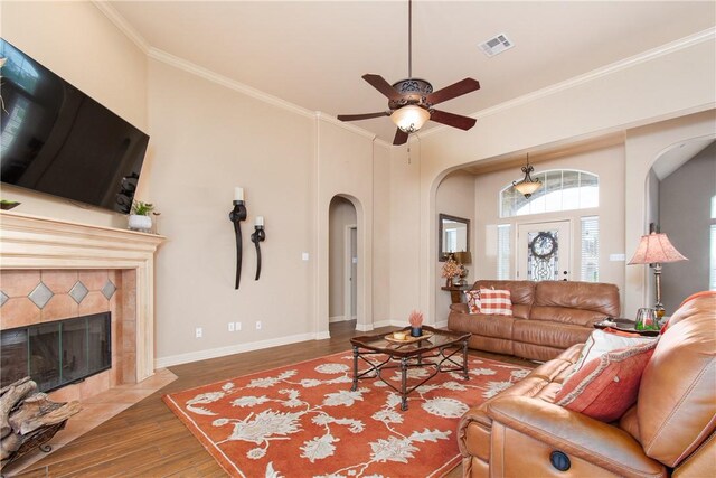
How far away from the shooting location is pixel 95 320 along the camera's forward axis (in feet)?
10.0

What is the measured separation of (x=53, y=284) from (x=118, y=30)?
247cm

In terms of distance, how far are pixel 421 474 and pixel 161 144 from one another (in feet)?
13.1

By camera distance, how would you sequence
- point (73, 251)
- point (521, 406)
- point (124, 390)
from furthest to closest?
point (124, 390) → point (73, 251) → point (521, 406)

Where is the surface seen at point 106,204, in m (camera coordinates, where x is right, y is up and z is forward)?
(-2.28, 0.31, 3.05)

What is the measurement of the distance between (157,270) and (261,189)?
1.65m

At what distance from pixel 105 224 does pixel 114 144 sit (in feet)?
2.42

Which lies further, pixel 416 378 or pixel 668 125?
pixel 668 125

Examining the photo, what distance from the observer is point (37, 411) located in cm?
208

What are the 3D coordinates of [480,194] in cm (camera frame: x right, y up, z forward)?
(276, 101, 759)

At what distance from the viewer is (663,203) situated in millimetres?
6637

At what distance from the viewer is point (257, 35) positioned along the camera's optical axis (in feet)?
11.4

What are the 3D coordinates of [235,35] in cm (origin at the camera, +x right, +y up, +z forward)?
(-126, 210, 347)

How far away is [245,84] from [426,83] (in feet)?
9.15

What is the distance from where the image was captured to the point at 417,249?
19.9 ft

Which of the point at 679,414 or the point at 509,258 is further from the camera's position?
the point at 509,258

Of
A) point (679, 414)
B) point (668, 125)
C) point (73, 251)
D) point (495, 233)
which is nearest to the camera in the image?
point (679, 414)

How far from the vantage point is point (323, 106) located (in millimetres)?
5078

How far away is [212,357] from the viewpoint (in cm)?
409

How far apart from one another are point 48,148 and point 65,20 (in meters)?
1.13

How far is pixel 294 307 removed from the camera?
5.01 metres

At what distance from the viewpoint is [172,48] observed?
3723 mm

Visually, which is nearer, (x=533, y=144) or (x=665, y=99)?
(x=665, y=99)
